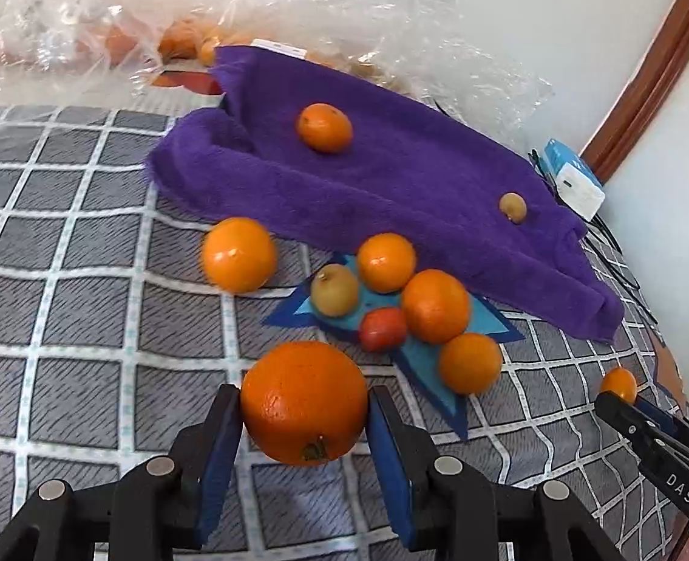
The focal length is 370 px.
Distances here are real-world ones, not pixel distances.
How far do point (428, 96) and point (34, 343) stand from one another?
1.359 ft

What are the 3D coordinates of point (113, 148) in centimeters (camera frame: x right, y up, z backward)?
(-13.8, 8.3, -18.7)

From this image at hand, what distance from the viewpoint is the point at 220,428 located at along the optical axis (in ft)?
0.273

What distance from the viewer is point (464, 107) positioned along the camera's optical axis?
1.392 feet

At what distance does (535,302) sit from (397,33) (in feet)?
1.135

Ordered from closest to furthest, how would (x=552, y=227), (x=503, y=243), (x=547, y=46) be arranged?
1. (x=503, y=243)
2. (x=552, y=227)
3. (x=547, y=46)

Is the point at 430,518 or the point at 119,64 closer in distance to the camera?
the point at 430,518

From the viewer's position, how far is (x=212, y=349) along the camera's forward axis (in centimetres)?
14.4

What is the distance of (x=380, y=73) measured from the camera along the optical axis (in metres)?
0.367

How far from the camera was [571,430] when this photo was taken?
0.200 metres

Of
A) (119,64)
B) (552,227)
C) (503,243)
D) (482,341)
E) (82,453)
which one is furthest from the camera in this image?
(552,227)

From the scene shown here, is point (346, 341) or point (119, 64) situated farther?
point (119, 64)

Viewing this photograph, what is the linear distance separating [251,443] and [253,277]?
0.226 ft

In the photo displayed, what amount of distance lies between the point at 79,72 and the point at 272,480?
0.292m

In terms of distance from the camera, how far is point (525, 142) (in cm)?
58.1

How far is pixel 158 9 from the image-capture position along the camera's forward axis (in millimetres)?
256

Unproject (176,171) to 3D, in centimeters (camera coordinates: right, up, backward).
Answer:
(-8.5, 5.7, -17.3)

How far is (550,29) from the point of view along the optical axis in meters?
0.419

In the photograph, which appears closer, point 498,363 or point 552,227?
point 498,363

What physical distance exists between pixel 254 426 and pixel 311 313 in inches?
3.21

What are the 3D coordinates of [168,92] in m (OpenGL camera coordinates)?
(-0.143, 0.161, -0.262)

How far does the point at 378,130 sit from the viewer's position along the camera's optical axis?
33.8cm

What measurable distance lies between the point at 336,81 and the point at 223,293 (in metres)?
0.252
